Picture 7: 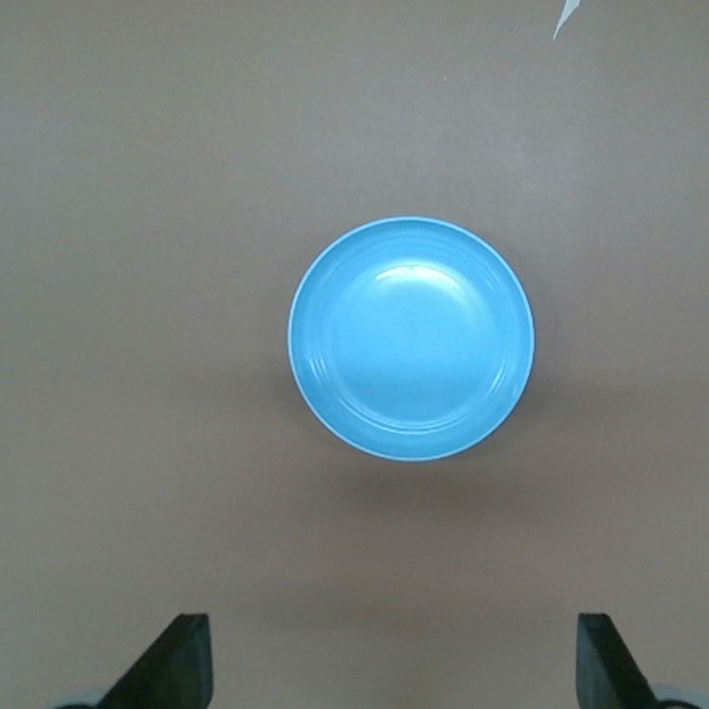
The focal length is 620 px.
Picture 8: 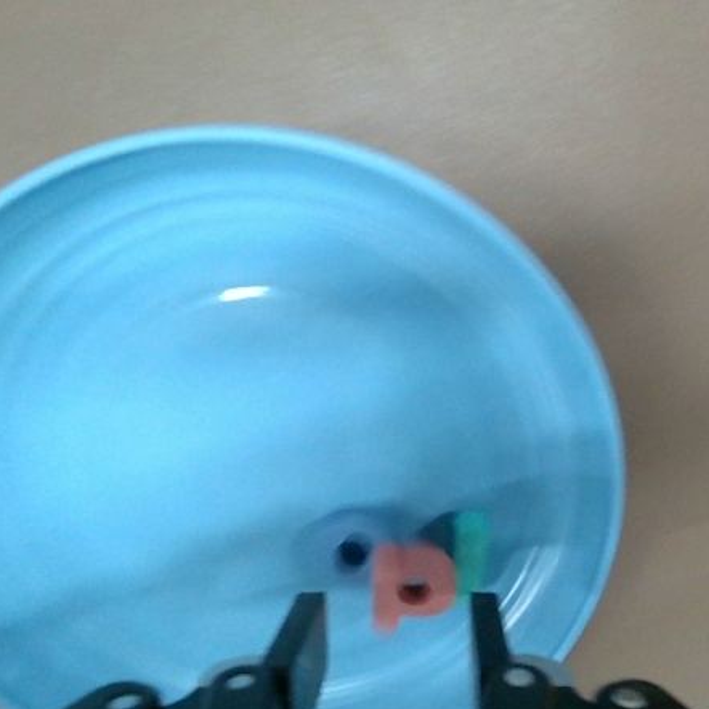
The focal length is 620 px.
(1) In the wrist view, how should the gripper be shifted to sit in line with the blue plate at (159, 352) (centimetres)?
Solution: To point right at the blue plate at (159, 352), I need to shift 6.6 centimeters left and 7.2 centimeters up.
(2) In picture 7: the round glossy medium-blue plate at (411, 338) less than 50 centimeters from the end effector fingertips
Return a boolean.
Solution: true
